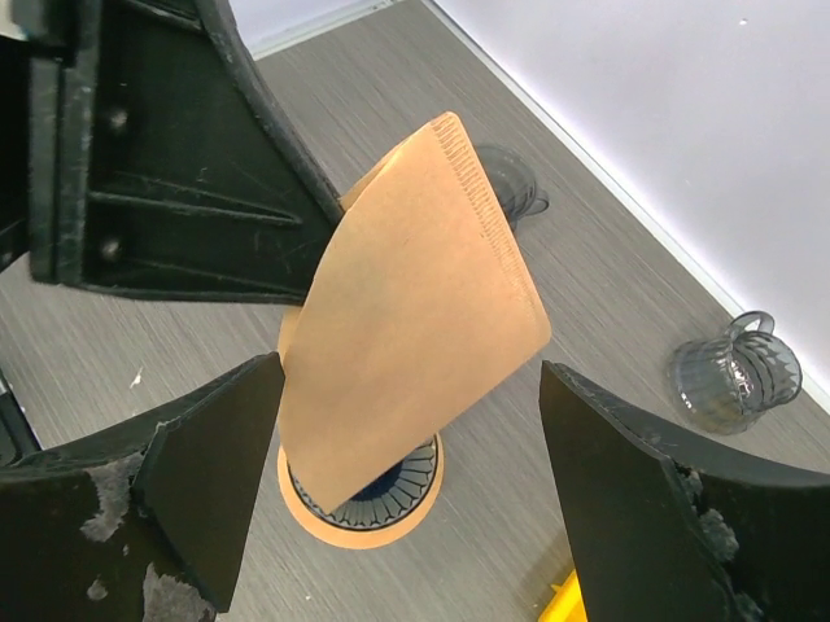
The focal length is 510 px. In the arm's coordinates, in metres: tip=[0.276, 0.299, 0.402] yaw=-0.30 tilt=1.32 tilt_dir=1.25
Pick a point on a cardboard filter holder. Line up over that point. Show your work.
Cardboard filter holder: at (422, 311)
Spot straight below the gripper: (399, 396)
Gap right in the picture ≈ 0.004 m
Gap up in the picture ≈ 0.020 m
Picture right, in the arm's axes = (cos(yaw), sin(yaw)) = (cos(-0.30), sin(-0.30)) = (0.955, -0.296)
Picture up, in the arm's axes = (-sin(yaw), cos(yaw)) = (0.296, 0.955)
Move = gap right × picture right + gap up × picture up = 0.004 × (0.955, -0.296) + 0.020 × (0.296, 0.955) = (0.010, 0.018) m
Goal = tip + move = (0.276, 0.299) + (0.010, 0.018) = (0.286, 0.317) m
Length of the move = √(0.010² + 0.018²) = 0.021 m
Lined up before moving (within 0.02 m)? 0.021 ≥ 0.02, so no
